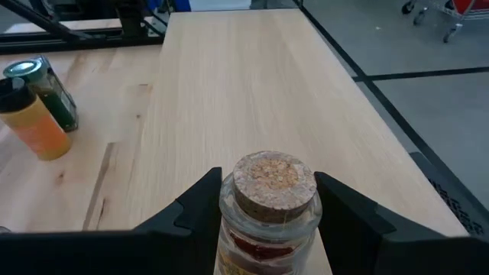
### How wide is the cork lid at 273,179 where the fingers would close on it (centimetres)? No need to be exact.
3

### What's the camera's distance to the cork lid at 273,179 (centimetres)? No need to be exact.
9

